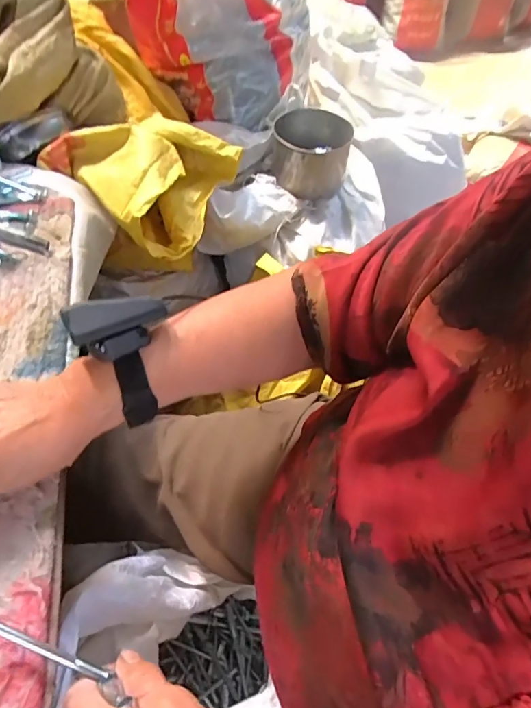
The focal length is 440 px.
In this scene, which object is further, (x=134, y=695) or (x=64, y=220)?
(x=64, y=220)

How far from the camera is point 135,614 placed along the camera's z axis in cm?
44.5

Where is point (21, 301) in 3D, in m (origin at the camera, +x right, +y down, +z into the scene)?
(-0.241, -0.051, 0.437)

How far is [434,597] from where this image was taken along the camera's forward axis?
21.5 cm

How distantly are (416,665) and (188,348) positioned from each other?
239mm

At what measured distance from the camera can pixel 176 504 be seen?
493mm

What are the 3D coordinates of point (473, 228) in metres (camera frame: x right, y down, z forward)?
(0.101, -0.061, 0.217)

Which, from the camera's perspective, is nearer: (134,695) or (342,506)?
(342,506)

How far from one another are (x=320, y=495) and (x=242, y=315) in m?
0.145

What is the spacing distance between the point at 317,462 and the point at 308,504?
0.109 ft

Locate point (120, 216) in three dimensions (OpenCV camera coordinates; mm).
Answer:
(-177, -167, 542)

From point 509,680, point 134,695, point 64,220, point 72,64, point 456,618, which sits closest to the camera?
point 509,680

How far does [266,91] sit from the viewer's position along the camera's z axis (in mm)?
796

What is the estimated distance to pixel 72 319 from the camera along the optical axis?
0.303 m

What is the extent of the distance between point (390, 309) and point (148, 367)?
0.178 m

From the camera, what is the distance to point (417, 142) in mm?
1008

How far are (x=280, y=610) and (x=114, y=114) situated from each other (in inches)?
26.66

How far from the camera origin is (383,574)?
0.227 metres

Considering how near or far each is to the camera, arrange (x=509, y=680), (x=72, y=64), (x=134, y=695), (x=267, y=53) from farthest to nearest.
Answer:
1. (x=267, y=53)
2. (x=72, y=64)
3. (x=134, y=695)
4. (x=509, y=680)

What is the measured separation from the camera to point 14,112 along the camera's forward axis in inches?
20.99

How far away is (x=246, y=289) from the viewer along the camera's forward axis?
35.8cm

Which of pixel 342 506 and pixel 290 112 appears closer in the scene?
pixel 342 506

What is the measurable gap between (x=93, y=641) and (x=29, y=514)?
0.638 feet
